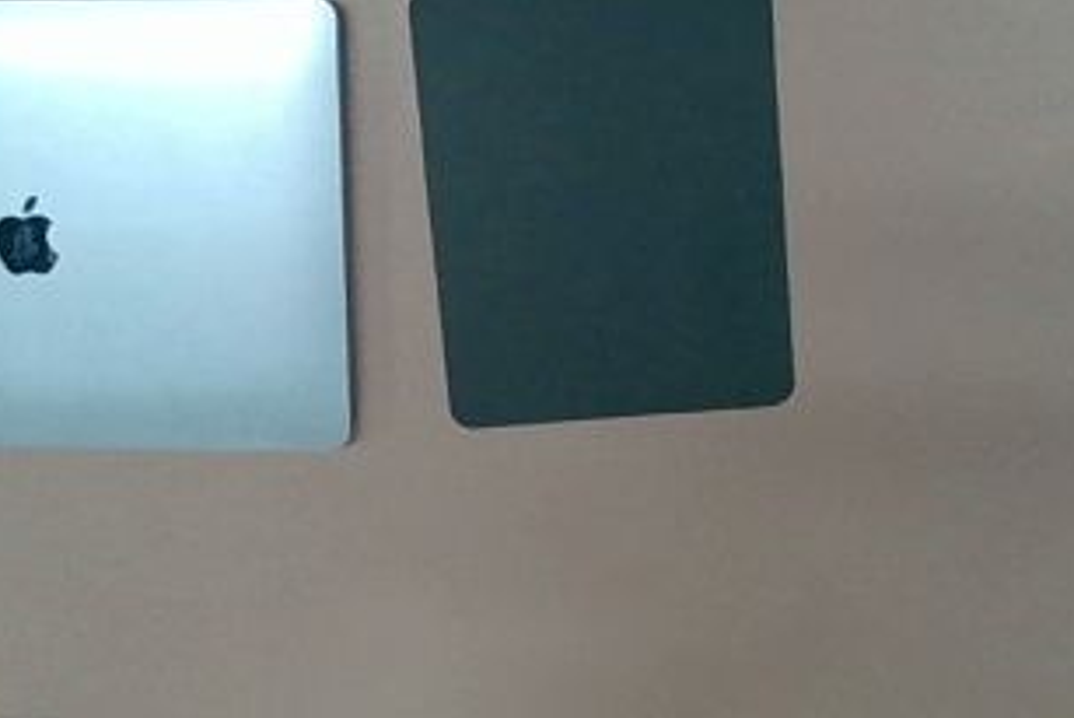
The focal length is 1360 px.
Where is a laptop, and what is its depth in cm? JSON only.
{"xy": [19, 222], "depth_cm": 63.2}
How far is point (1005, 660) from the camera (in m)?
0.666
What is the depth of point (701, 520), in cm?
65.8
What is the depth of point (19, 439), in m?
0.654
